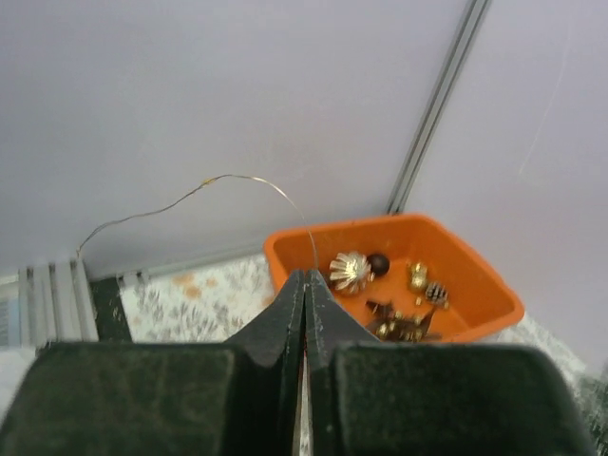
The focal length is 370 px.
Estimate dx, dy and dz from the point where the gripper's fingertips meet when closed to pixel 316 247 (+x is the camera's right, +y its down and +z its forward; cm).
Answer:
(1.8, 0.8, 51.2)

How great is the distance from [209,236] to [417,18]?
0.565m

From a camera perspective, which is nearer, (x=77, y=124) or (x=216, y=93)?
(x=77, y=124)

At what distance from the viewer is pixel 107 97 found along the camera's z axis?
502 millimetres

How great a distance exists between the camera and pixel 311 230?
64.5cm

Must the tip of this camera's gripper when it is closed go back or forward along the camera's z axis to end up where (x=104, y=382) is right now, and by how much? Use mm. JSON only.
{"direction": "back", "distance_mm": 118}

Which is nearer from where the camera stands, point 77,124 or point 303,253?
point 77,124

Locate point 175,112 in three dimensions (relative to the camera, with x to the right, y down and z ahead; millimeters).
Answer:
(-200, -181, 560)

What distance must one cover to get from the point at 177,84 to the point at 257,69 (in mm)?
127

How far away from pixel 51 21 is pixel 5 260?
36.5 centimetres

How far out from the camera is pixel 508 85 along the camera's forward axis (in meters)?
0.697

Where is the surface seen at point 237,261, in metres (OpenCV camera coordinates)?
(-0.134, 0.056, 0.704)

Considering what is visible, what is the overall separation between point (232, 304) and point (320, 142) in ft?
1.160

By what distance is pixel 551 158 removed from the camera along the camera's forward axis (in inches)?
25.95

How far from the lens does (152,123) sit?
553 mm

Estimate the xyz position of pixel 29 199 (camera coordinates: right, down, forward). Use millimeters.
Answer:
(-402, -46, 532)

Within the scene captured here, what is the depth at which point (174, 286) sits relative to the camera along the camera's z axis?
62.6 centimetres

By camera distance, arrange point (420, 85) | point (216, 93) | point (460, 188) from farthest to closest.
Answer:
point (460, 188) > point (420, 85) > point (216, 93)

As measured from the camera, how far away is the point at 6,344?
0.488 m

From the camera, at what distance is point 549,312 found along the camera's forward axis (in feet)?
2.356

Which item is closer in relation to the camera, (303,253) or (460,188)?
(303,253)

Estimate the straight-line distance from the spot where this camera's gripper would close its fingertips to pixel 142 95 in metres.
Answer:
0.488

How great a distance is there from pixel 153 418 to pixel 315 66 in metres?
0.669

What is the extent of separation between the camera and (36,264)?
59.9 cm

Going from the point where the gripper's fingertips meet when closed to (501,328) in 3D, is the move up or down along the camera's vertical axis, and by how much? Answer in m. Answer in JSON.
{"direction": "down", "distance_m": 0.125}

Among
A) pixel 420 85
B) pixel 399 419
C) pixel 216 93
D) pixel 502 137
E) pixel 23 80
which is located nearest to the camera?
pixel 399 419

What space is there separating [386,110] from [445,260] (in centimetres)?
32.9
